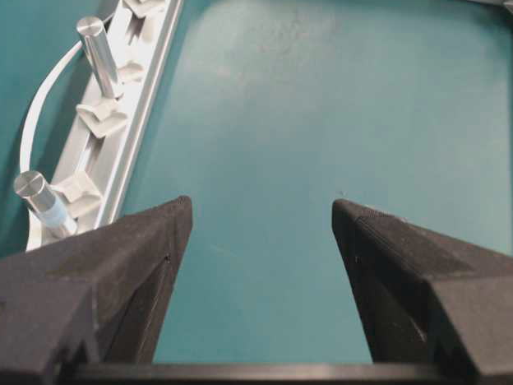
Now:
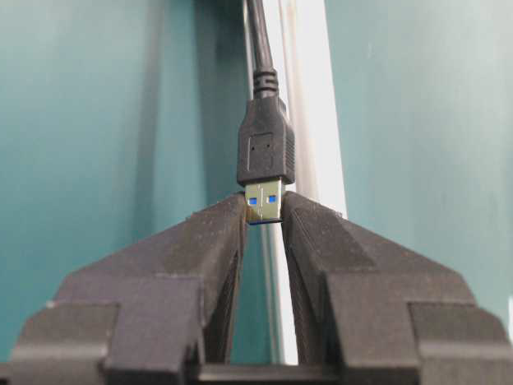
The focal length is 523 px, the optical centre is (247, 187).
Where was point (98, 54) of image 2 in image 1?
[443, 78]
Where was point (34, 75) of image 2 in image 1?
[401, 82]
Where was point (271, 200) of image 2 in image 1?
out of view
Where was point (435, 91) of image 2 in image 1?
out of view
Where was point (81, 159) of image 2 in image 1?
[428, 139]
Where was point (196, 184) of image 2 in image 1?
[507, 173]
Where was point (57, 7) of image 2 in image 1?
[418, 45]
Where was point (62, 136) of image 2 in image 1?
[416, 123]
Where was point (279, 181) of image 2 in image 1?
out of view
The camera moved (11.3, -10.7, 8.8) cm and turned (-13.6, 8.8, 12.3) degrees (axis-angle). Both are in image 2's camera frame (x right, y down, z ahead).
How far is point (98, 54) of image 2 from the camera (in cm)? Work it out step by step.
In image 1: (443, 78)
Lens distortion: small
With the camera's turn undone = (443, 78) rotated by (13.6, -8.8, -12.3) degrees = (327, -86)
Disparity in x = 327 − 98 = 229 px
Pixels from centre = 327 − 247 = 80 px
Depth = (focal length × move right − pixels from centre × move ahead) / disparity = (523 × 11.3 − 80 × 8.8) / 229 = (5909.9 − 704) / 229 = 5205.9 / 229 = 22.7 cm
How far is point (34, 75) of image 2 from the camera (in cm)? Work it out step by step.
In image 1: (401, 82)
Lens distortion: small
With the camera's turn undone = (401, 82) rotated by (13.6, -8.8, -12.3) degrees = (286, -75)
Disparity in x = 286 − 34 = 252 px
Pixels from centre = 286 − 247 = 39 px
Depth = (focal length × move right − pixels from centre × move ahead) / disparity = (523 × 11.3 − 39 × 8.8) / 252 = (5909.9 − 343.2) / 252 = 5566.7 / 252 = 22.1 cm
